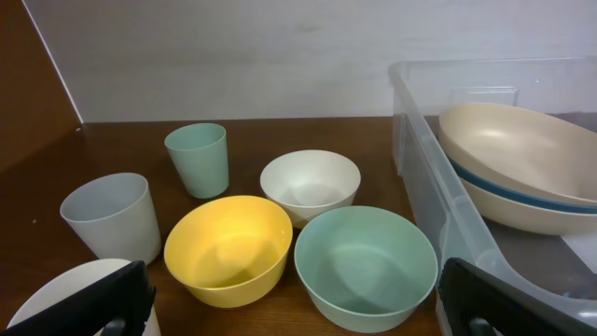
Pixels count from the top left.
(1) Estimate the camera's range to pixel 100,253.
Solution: About 0.288 m.
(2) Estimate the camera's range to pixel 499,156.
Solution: About 0.425 m.
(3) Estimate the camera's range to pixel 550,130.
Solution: About 0.400 m.
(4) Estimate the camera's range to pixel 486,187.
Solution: About 0.296 m.
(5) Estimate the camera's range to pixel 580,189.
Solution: About 0.364 m.
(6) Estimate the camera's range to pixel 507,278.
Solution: About 0.147 m.
